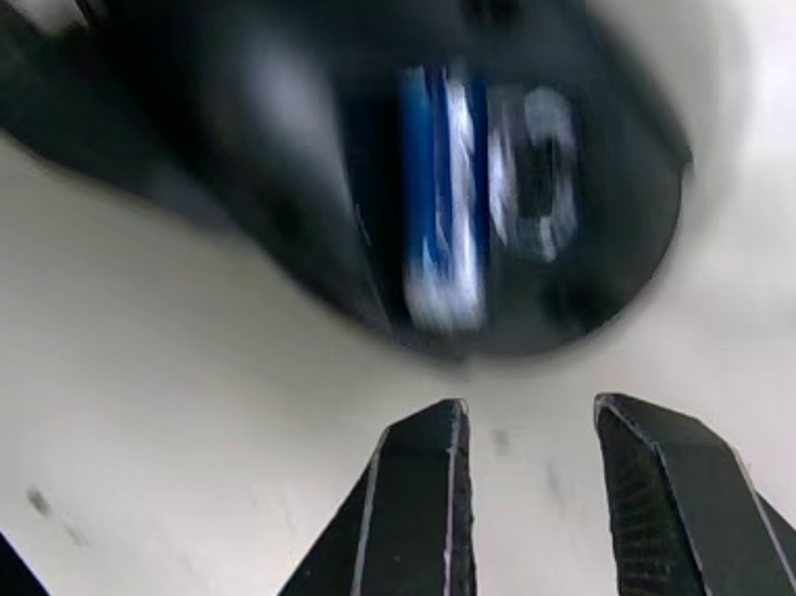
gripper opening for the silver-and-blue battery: 0.5 inches
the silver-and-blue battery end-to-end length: 1.4 inches
